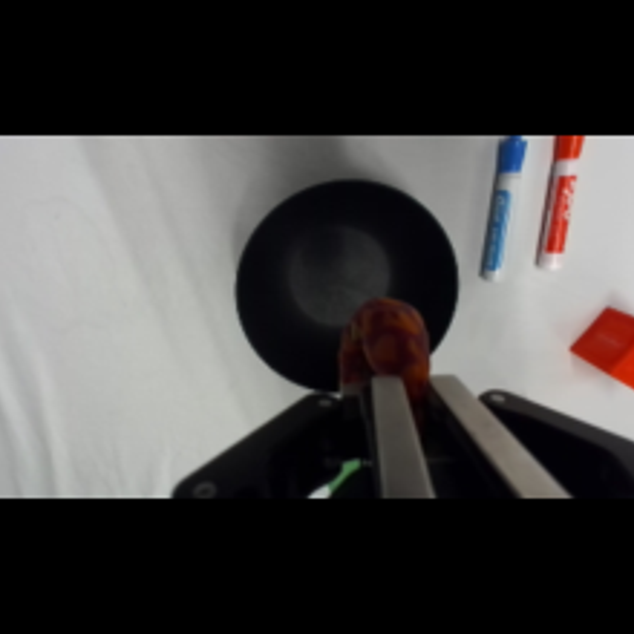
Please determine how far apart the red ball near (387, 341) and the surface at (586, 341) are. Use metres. Approximately 0.329 metres.
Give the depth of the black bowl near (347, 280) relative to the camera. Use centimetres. Approximately 32.7 centimetres.
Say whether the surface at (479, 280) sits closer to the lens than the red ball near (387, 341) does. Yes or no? No.
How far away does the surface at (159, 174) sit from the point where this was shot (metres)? Approximately 0.298 metres.
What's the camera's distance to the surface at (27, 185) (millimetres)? Approximately 298 millimetres.
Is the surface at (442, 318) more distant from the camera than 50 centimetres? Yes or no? No.
